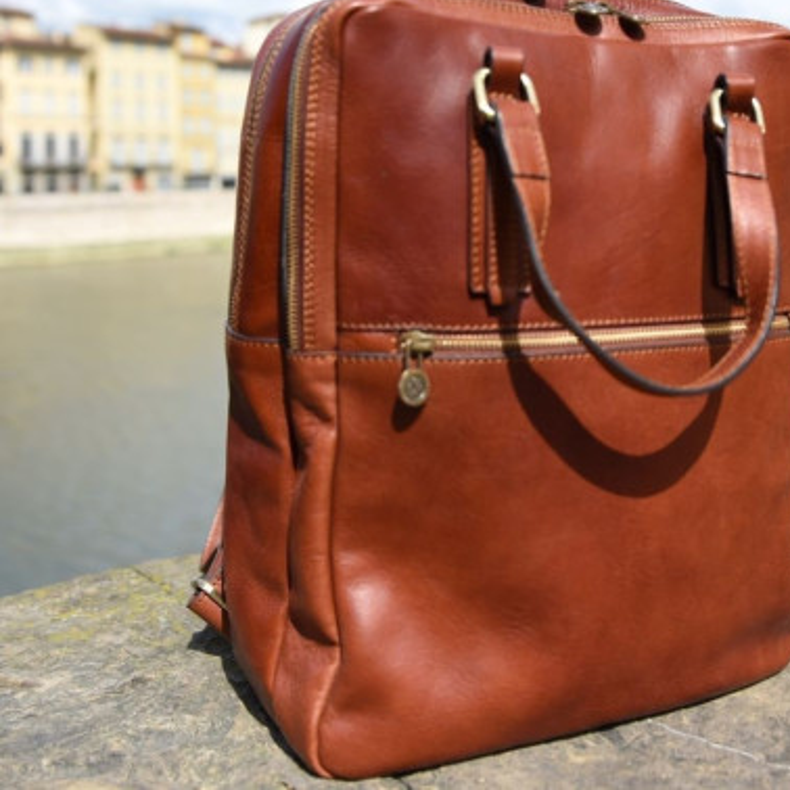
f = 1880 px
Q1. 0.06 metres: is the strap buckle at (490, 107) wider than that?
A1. No.

